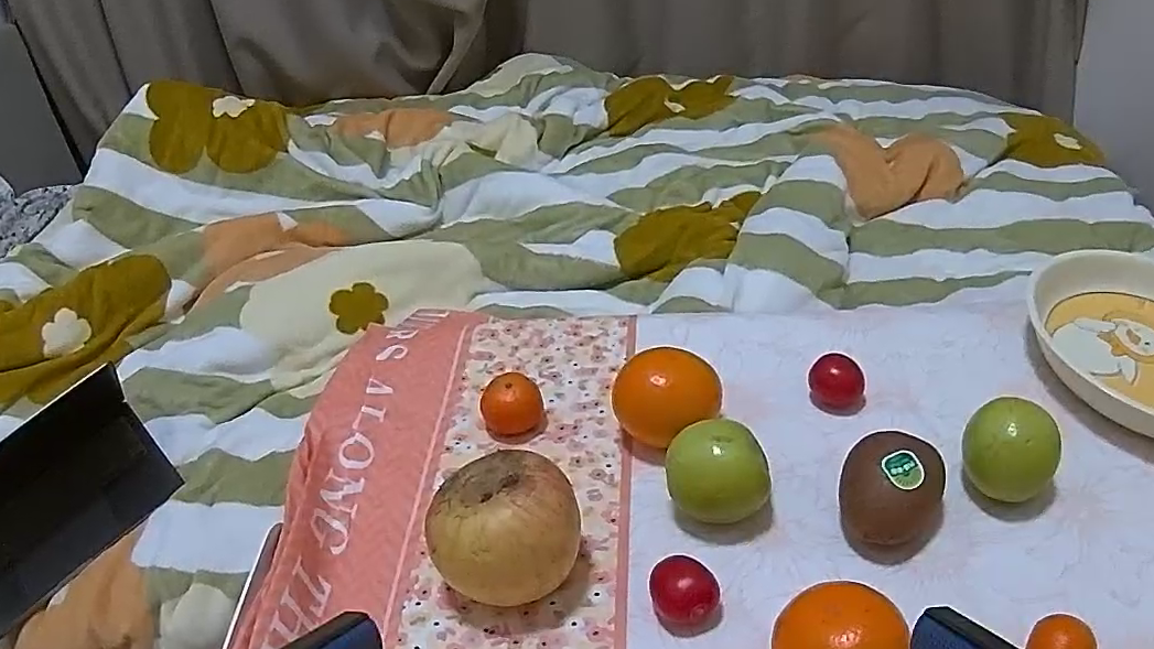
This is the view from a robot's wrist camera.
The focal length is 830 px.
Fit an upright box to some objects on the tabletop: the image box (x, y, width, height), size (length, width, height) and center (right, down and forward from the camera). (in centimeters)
1. red cherry tomato: [648, 555, 73, 77], [3.0, 2.8, 2.2], [4.7, 12.2, 35.2] cm
2. brown kiwi: [839, 431, 107, 117], [5.0, 4.8, 4.0], [15.2, 8.2, 37.5] cm
3. green fruit: [962, 397, 99, 107], [4.8, 4.0, 4.7], [22.2, 6.7, 37.8] cm
4. green fruit: [665, 419, 105, 105], [5.0, 3.5, 4.6], [6.8, 7.8, 39.1] cm

